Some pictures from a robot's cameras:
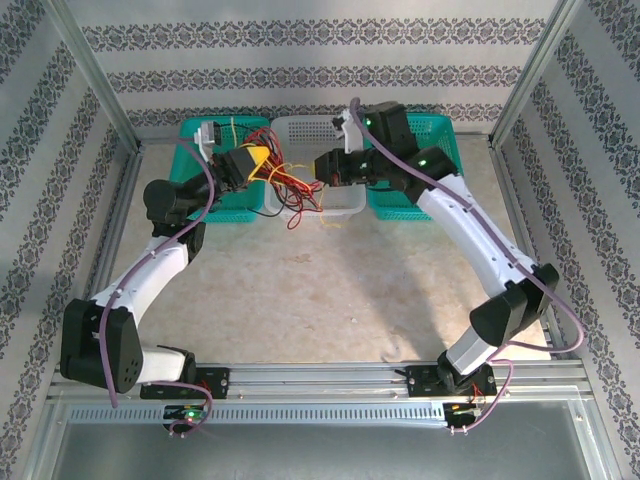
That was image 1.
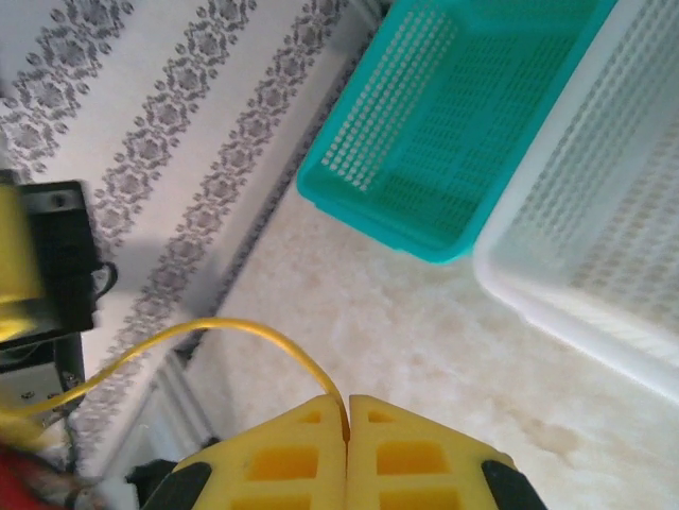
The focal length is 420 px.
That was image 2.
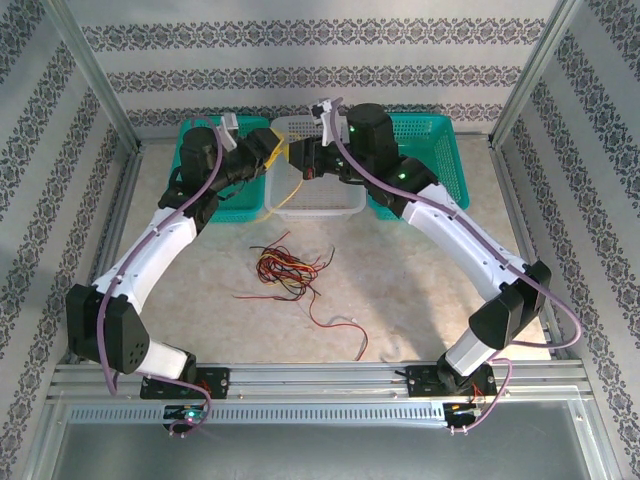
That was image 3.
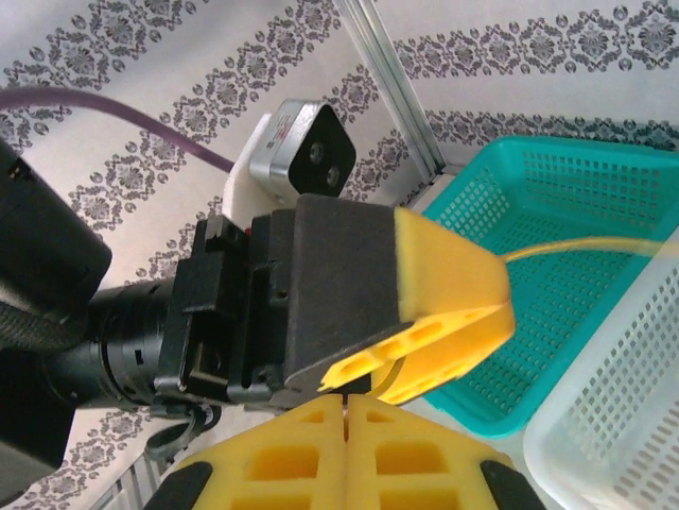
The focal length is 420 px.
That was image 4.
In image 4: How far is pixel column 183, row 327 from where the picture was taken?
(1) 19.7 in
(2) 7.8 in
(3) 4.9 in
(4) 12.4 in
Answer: (3) 4.9 in
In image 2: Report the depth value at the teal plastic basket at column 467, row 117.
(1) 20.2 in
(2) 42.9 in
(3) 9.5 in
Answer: (1) 20.2 in
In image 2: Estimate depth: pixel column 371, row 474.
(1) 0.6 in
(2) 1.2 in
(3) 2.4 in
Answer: (3) 2.4 in
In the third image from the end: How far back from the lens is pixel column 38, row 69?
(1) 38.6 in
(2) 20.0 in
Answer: (2) 20.0 in
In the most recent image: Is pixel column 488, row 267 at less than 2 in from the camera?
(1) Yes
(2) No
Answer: (2) No
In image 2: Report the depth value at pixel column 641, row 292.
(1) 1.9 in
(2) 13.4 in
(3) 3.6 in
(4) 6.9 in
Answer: (2) 13.4 in
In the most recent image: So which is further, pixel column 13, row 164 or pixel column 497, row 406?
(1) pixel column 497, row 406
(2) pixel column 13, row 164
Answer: (1) pixel column 497, row 406
